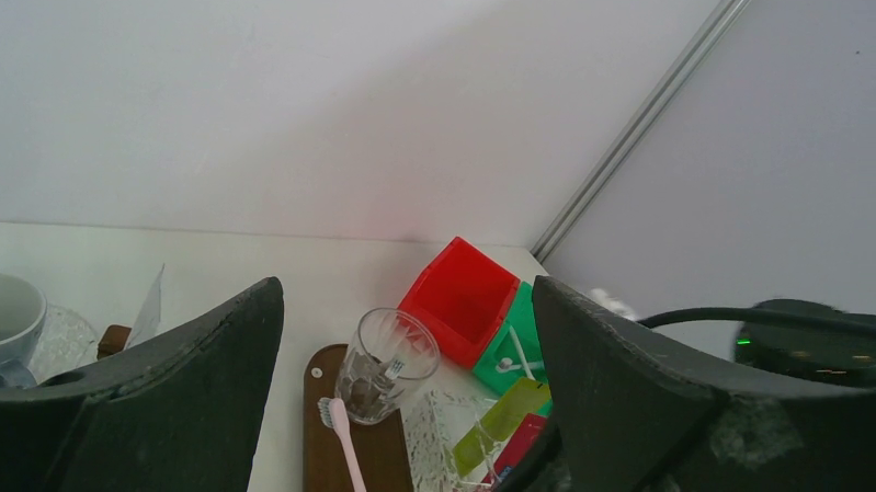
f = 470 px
Q1. Along the gripper's pointing direction, would the brown wooden tray at (377, 439) lie beyond a 7.1 cm advance?
A1. No.

Q2. Tell me which way, left or right, the TCP should go for the brown wooden tray at (377, 439).
A2. Left.

